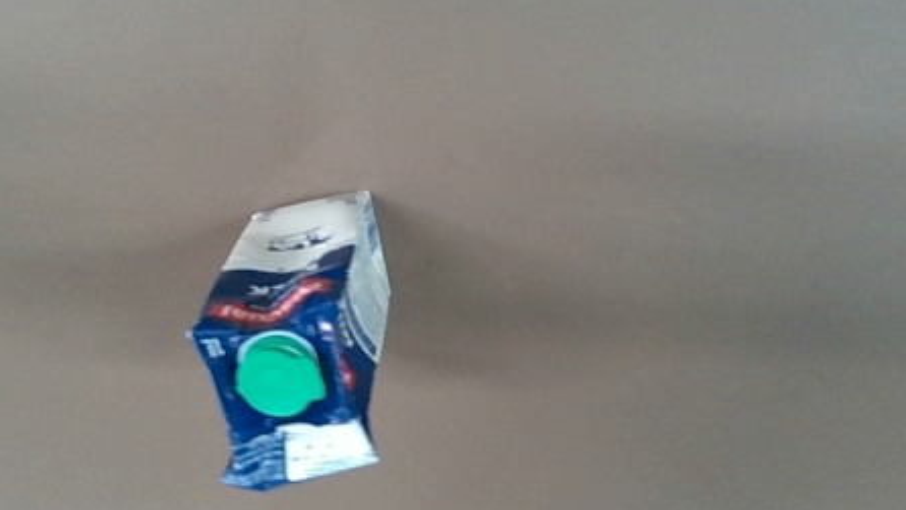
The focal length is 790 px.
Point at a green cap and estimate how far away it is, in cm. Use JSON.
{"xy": [281, 380], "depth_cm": 31.8}
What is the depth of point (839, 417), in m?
0.517
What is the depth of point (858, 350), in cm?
49.9
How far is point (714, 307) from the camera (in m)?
0.494
